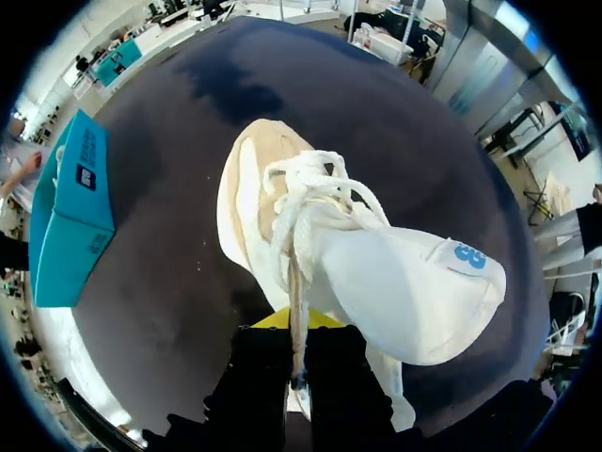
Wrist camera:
Q1. Quick one: the surface at <182, 353> or the surface at <445, 199>, which is farther out from the camera?
A1. the surface at <445, 199>

Q2. Estimate how far from the lens the surface at <435, 127> is.
A2. around 256 millimetres

Q3. Judge whether the surface at <389, 209> lies more than 120 millimetres away from the camera.
A3. yes

Q4. Give me the depth of the surface at <360, 115>.
A4. around 260 millimetres

Q5. How far does the camera sit from the surface at <174, 322>?
A5. around 206 millimetres

